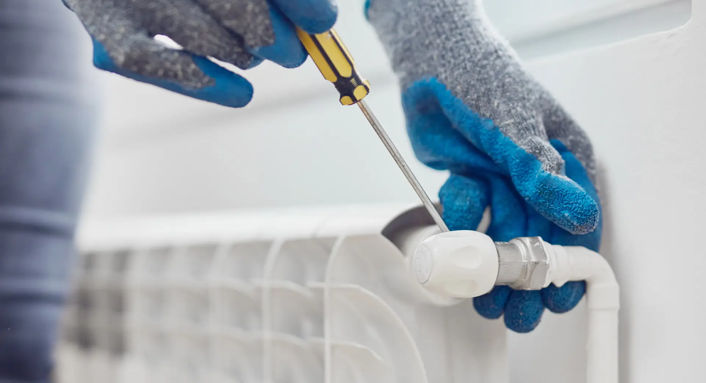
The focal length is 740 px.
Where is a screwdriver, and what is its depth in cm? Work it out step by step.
Pixel: (356, 94)
Opposite edges: (299, 29), (446, 231)
Span in pixels = sqrt((446 - 299)^2 + (231 - 29)^2) = 250 px
True span ≈ 15.3 cm
Depth = focal length * true span / span in pixels = 740 * 15.3 / 250 = 45.3 cm
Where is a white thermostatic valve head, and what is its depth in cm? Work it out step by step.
Pixel: (457, 263)
Opposite edges: (412, 263), (498, 263)
Span in pixels = 498 - 412 = 86 px
True span ≈ 5.0 cm
Depth = focal length * true span / span in pixels = 740 * 5.0 / 86 = 43.0 cm
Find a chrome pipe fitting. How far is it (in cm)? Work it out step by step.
Pixel: (523, 263)
Opposite edges: (510, 240), (537, 289)
Span in pixels = sqrt((537 - 510)^2 + (289 - 240)^2) = 56 px
True span ≈ 3.3 cm
Depth = focal length * true span / span in pixels = 740 * 3.3 / 56 = 43.6 cm
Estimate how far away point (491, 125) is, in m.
0.47
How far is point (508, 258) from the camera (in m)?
0.44
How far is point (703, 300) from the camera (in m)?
0.46
